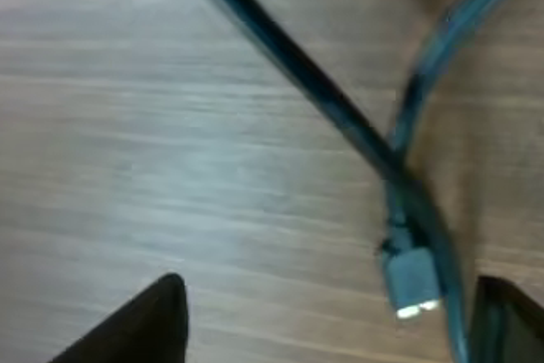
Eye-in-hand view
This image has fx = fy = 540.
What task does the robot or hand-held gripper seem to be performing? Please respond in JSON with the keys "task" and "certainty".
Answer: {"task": "possibly approaching a cable on a wood-grain surface in order to pick it up", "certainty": "low"}
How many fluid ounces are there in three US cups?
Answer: There are 24 US fluid ounces in three US cups.
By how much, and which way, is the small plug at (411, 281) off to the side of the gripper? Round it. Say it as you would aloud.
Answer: Right by two centimetres.
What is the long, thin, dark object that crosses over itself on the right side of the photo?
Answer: It appears to be a cable.
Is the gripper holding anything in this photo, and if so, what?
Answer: The gripper does not appear to be holding anything, as its dark fingers are apart at the lower edge of the view.
